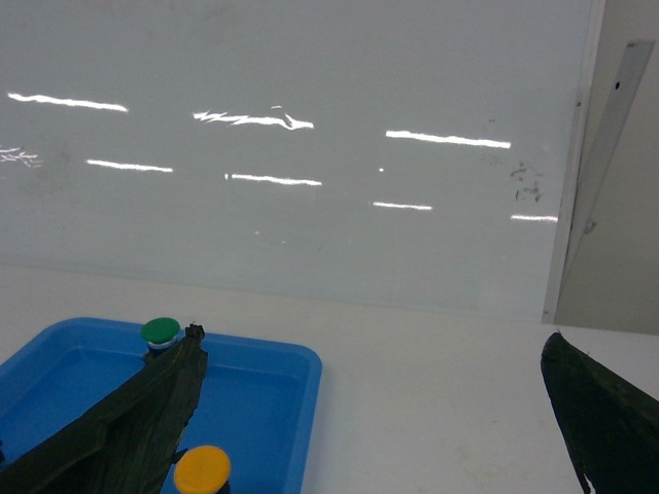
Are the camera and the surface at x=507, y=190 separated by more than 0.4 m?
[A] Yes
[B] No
[A] Yes
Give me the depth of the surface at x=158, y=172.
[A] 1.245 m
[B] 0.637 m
[B] 0.637 m
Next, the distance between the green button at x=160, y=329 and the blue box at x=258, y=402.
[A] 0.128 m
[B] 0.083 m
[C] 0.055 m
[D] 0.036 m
[A] 0.128 m
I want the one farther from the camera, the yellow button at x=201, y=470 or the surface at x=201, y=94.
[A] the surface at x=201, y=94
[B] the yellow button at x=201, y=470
[A] the surface at x=201, y=94
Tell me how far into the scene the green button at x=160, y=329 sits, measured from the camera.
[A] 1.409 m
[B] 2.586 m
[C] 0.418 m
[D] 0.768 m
[C] 0.418 m
